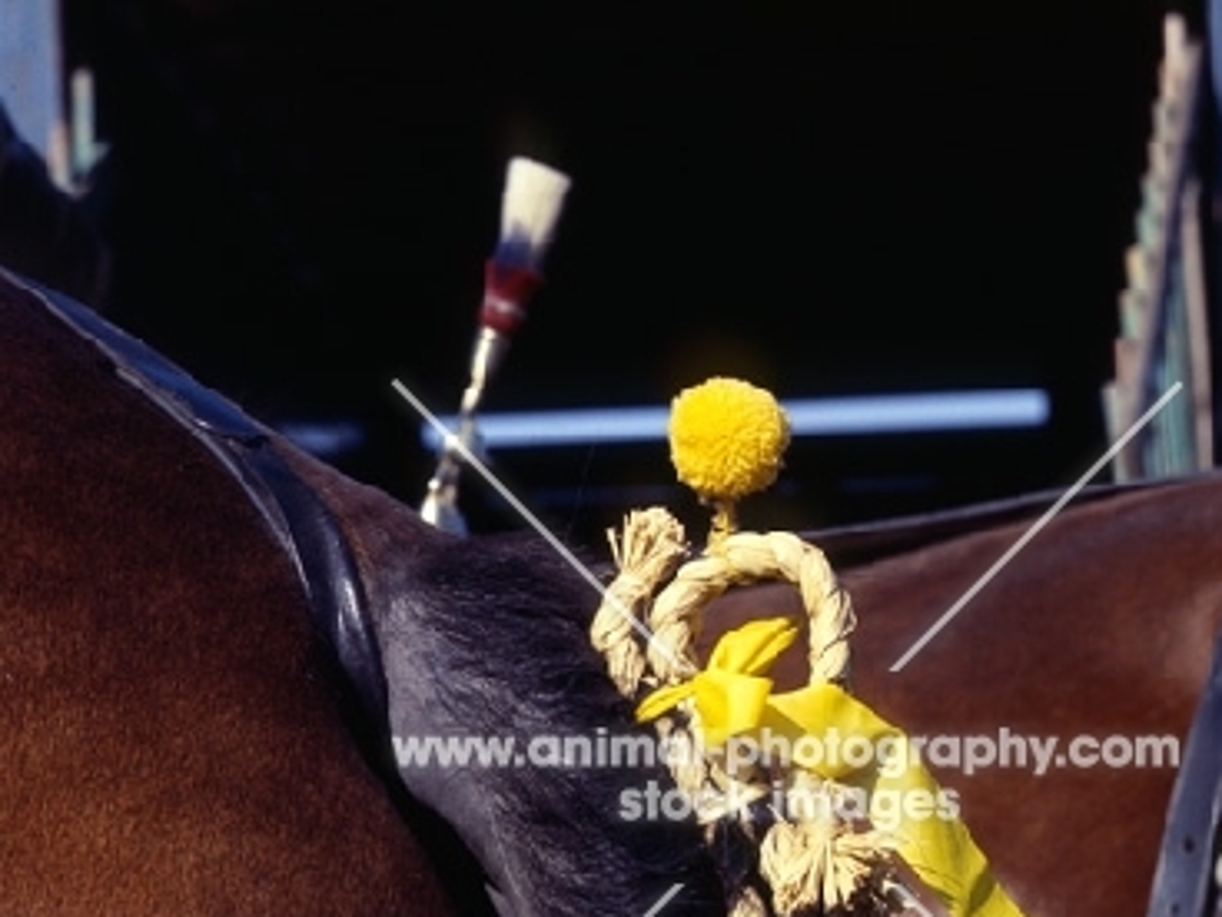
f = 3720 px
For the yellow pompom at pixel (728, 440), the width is 0.05m.
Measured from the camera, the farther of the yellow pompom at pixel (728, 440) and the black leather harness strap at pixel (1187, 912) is the black leather harness strap.
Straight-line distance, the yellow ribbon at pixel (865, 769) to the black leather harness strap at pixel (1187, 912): 0.44m.
